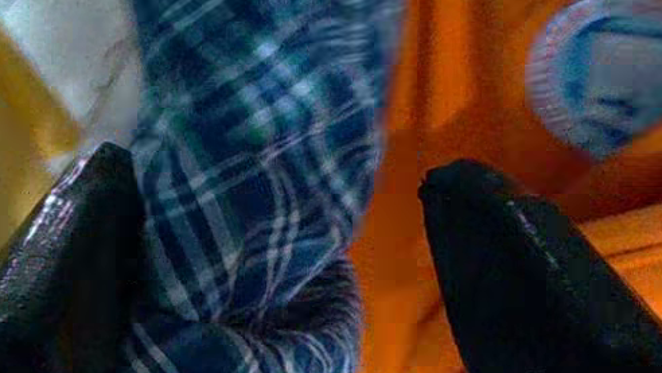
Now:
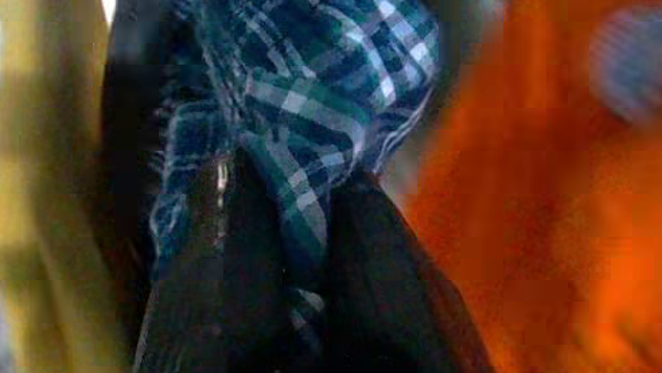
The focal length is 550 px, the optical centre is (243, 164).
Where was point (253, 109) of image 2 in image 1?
moved
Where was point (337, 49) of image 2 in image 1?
moved
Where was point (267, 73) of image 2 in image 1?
moved
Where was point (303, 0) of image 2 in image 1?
moved
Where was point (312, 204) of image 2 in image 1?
moved
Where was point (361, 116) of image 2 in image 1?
moved
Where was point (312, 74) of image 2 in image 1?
moved
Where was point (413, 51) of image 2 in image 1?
moved
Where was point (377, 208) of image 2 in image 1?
on the gripper
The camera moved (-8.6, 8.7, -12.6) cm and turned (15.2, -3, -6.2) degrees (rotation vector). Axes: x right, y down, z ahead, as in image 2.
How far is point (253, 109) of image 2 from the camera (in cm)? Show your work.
In image 1: it moved, so can't triangulate
Estimated depth ≈ 8.1 cm
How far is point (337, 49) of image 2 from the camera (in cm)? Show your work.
In image 1: it moved, so can't triangulate
Estimated depth ≈ 8.2 cm
